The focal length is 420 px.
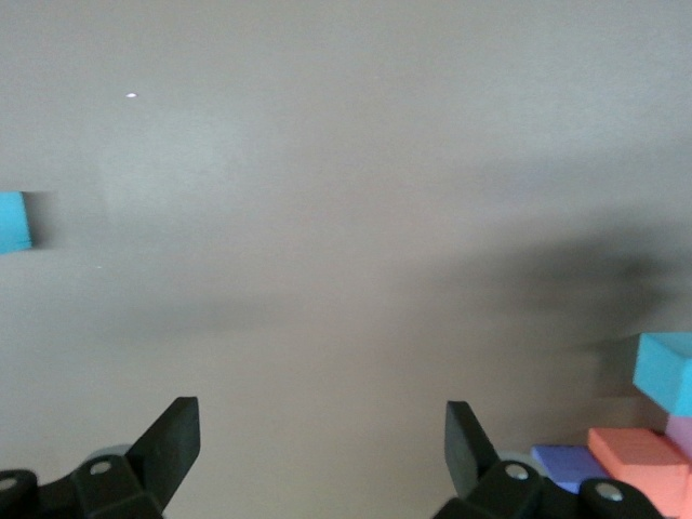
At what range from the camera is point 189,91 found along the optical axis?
0.396m

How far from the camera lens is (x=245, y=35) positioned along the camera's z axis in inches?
15.03

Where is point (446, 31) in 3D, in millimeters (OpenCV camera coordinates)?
(87, -208, 373)

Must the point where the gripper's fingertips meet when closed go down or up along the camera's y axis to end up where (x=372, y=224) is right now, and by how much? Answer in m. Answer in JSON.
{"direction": "up", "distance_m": 0.102}

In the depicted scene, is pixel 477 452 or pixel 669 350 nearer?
pixel 477 452

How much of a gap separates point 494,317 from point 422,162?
0.578 feet

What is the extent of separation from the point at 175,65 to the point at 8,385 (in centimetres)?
41.2

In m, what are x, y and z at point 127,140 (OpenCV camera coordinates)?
(-0.219, -0.122, 0.410)

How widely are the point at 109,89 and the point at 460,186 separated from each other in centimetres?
35.0

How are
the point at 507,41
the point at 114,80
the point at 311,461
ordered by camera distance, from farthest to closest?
the point at 311,461 → the point at 114,80 → the point at 507,41

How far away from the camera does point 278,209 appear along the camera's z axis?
41.9cm

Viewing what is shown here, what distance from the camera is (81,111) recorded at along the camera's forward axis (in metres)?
0.405

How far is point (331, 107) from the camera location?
1.291ft

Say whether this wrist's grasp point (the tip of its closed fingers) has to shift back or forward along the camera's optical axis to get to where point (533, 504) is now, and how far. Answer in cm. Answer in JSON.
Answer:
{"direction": "back", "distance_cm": 7.0}

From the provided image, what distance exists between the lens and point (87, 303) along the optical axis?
17.84 inches

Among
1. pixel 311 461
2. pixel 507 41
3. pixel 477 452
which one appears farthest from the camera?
pixel 311 461

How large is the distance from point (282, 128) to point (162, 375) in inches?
11.93

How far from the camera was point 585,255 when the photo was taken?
416 millimetres

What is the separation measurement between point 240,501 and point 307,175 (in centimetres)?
39.7

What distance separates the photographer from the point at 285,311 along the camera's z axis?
0.444 metres

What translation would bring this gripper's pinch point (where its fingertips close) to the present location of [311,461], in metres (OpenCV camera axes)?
(-0.033, 0.167, 0.322)

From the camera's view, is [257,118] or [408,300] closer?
[257,118]

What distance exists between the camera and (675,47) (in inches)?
14.47

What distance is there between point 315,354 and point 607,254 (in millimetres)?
315

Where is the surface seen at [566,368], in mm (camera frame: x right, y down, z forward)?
(231, 111, 445)

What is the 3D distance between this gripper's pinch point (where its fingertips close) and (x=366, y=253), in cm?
27.2

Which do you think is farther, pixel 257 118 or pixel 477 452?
pixel 257 118
